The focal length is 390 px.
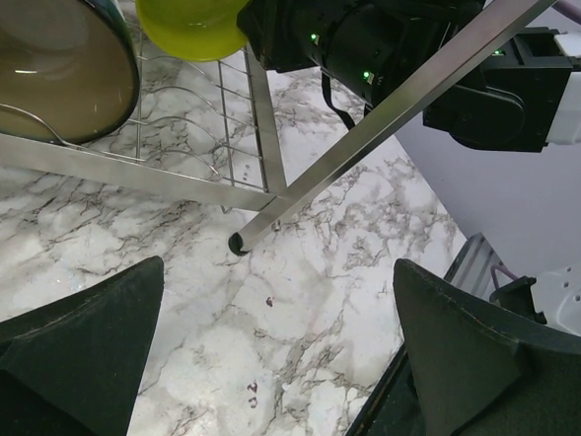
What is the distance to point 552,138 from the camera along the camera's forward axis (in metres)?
0.245

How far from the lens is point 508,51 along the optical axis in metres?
0.234

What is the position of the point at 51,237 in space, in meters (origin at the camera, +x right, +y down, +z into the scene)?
(-0.173, 0.014, 0.280)

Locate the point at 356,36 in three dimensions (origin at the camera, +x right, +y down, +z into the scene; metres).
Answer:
(0.043, -0.118, 0.250)

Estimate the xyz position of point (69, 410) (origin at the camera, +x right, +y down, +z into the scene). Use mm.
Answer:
(-50, 44, 88)

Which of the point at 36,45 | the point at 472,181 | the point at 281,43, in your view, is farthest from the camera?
the point at 472,181

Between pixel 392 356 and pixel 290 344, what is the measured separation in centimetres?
14.5

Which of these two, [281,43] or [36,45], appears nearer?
[36,45]

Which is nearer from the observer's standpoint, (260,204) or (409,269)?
(409,269)

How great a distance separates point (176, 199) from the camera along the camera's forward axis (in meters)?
0.359

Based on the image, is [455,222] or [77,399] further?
[455,222]

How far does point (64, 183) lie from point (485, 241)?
27.22 inches

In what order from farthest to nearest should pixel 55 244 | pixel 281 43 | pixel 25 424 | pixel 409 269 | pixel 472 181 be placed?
pixel 472 181
pixel 281 43
pixel 55 244
pixel 409 269
pixel 25 424

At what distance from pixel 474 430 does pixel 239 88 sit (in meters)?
0.474

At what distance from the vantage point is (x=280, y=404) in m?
0.329

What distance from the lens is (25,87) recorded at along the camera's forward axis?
25.4 centimetres

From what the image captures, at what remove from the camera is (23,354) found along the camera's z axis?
2.86 inches

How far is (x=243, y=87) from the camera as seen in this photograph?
499 millimetres

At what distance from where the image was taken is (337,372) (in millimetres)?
383

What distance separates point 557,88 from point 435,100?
0.229 feet

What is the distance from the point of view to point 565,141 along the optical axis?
0.246m

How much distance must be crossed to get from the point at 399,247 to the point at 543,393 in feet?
1.661

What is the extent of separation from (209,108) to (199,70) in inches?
1.88
